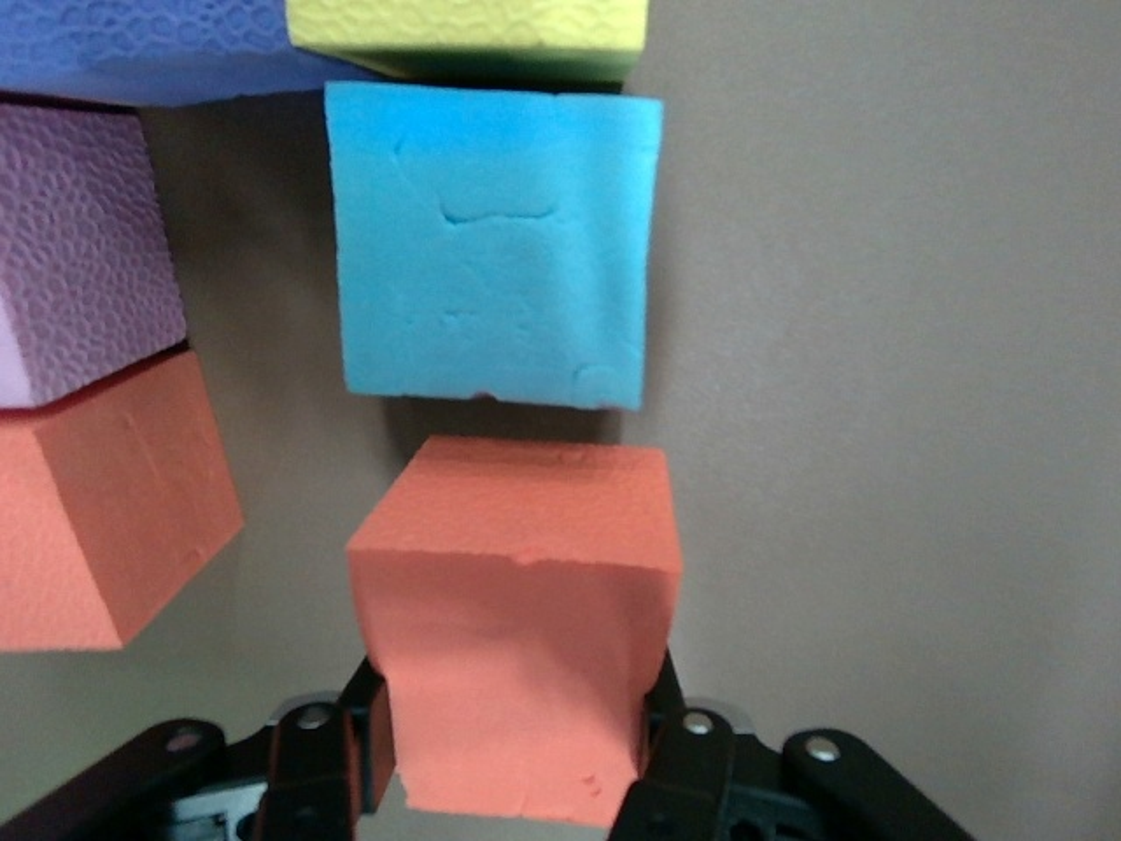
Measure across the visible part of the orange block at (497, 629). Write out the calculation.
Physical size ≈ 5.5 cm
Edge pixels: (359, 622), (667, 638)
Size in the image = √((667 - 359)² + (638 - 622)²) = 308 px
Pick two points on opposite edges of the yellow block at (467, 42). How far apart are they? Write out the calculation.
Physical size ≈ 5.8 cm
Edge pixels: (293, 42), (643, 42)
Size in the image = 643 - 293 = 350 px
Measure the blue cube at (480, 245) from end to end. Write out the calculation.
Physical size ≈ 5.9 cm
Edge pixels: (339, 239), (646, 253)
Size in the image = √((646 - 339)² + (253 - 239)²) = 307 px
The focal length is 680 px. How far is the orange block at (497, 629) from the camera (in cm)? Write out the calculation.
Depth = focal length · physical size / size in the image = 680 · 5.5 / 308 = 12.1 cm
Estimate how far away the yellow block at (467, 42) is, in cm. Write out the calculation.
Depth = focal length · physical size / size in the image = 680 · 5.8 / 350 = 11.3 cm
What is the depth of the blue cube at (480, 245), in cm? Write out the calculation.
Depth = focal length · physical size / size in the image = 680 · 5.9 / 307 = 13.1 cm
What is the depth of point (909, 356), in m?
0.191
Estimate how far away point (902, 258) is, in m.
0.181
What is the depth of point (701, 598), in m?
0.224
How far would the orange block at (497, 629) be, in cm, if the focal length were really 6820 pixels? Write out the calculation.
Depth = focal length · physical size / size in the image = 6820 · 5.5 / 308 = 121.8 cm
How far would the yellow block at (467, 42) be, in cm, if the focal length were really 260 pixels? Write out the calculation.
Depth = focal length · physical size / size in the image = 260 · 5.8 / 350 = 4.3 cm
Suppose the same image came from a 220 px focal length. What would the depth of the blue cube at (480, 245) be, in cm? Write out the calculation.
Depth = focal length · physical size / size in the image = 220 · 5.9 / 307 = 4.2 cm
